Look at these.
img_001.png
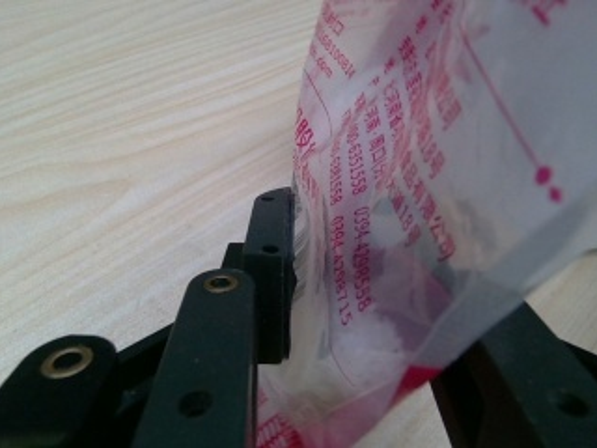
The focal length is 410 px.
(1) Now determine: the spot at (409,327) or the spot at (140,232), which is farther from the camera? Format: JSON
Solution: {"estimate": "spot at (140,232)"}
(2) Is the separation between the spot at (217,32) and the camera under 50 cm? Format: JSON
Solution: {"estimate": true}
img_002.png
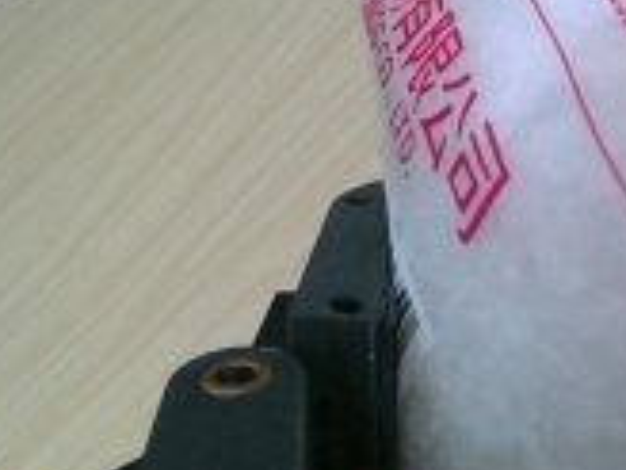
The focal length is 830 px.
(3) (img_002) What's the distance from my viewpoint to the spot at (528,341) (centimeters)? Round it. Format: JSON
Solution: {"estimate_cm": 7}
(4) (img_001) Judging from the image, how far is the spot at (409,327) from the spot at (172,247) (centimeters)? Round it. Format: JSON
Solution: {"estimate_cm": 10}
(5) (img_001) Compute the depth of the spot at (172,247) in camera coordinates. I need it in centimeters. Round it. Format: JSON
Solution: {"estimate_cm": 15}
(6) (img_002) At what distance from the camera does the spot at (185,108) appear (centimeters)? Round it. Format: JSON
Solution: {"estimate_cm": 30}
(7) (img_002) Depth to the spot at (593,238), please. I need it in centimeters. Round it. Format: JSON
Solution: {"estimate_cm": 7}
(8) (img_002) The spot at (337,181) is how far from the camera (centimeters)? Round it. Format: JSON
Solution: {"estimate_cm": 24}
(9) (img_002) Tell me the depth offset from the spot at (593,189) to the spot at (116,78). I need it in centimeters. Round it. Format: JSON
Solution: {"estimate_cm": 28}
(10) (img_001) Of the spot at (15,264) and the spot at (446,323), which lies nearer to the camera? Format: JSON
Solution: {"estimate": "spot at (446,323)"}
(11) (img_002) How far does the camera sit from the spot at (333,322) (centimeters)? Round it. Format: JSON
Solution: {"estimate_cm": 8}
